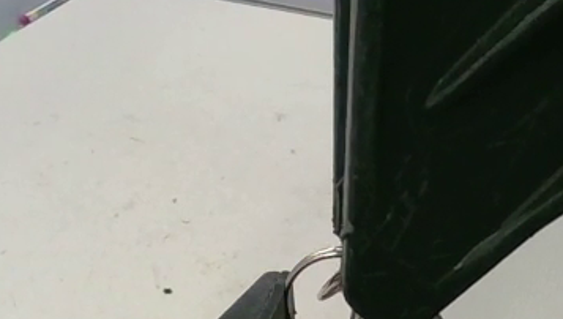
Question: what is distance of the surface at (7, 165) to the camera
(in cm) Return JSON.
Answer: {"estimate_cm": 63.1}

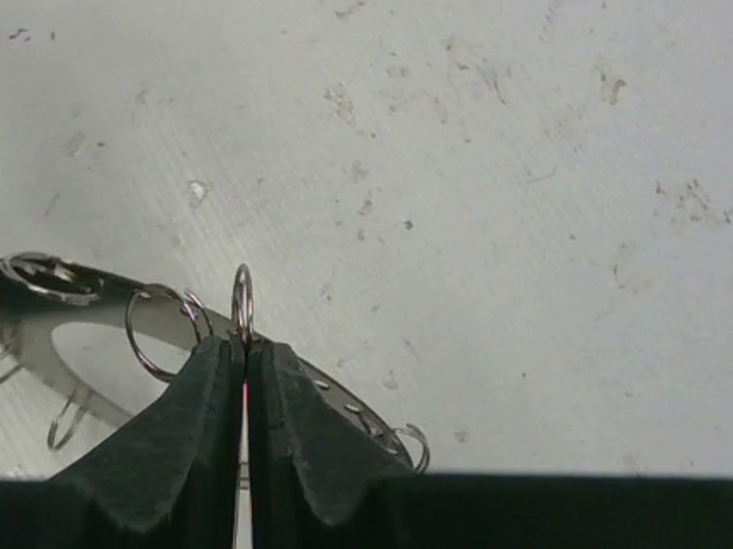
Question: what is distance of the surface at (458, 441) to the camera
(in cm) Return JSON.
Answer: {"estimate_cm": 31.8}

